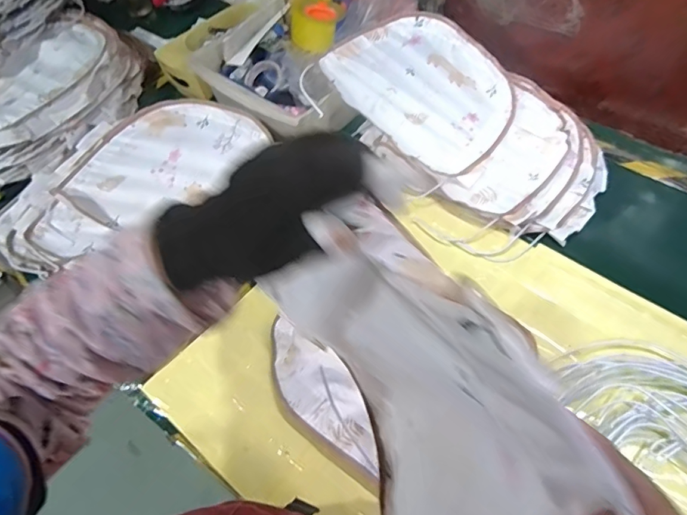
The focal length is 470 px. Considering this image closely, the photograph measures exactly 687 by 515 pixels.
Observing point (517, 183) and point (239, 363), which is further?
point (517, 183)

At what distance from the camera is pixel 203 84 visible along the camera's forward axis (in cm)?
106.6

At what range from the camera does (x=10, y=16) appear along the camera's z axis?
1.08 meters

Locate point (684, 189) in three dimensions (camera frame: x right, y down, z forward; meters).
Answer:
(0.671, -0.133, 0.882)

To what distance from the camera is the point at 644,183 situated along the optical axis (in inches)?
35.49

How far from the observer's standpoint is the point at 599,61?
91.2cm

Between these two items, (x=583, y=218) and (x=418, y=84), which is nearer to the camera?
(x=583, y=218)

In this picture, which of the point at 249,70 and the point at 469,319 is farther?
the point at 249,70

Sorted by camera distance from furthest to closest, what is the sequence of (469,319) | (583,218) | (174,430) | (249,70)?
(249,70) > (583,218) > (174,430) > (469,319)

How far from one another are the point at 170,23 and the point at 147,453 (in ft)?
4.00

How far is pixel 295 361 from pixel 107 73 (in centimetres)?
77.3

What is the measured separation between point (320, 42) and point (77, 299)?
3.059ft

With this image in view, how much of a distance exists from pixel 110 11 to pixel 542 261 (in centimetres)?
138.8

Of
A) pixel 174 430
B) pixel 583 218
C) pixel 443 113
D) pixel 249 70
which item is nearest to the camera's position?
pixel 174 430

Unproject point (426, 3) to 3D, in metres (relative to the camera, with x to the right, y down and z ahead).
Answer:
(0.183, -0.551, 1.013)

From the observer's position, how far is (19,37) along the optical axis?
1112 millimetres

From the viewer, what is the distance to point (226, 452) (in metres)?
0.68

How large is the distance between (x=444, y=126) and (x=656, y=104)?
1.399 feet

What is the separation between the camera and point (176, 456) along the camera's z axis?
141.5 centimetres

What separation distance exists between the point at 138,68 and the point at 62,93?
0.655ft

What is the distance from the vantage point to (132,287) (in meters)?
0.30

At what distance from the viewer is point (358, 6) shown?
1.06 metres

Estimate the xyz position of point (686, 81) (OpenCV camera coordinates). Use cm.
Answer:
(64.5, -33.0, 84.3)
